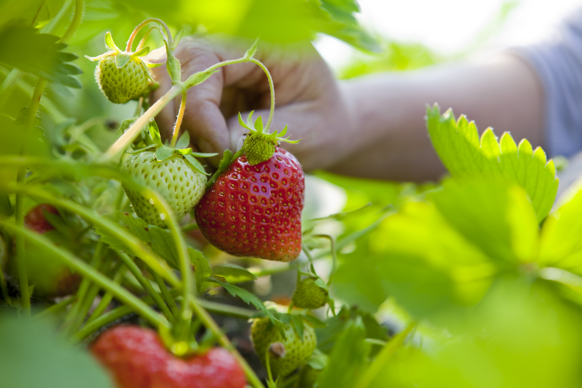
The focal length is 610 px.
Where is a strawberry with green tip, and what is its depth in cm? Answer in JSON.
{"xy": [255, 200], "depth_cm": 20.9}
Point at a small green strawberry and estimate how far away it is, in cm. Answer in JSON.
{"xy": [165, 177], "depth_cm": 19.0}
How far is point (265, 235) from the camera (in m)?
0.209
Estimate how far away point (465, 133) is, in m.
0.201
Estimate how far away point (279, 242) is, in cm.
21.0
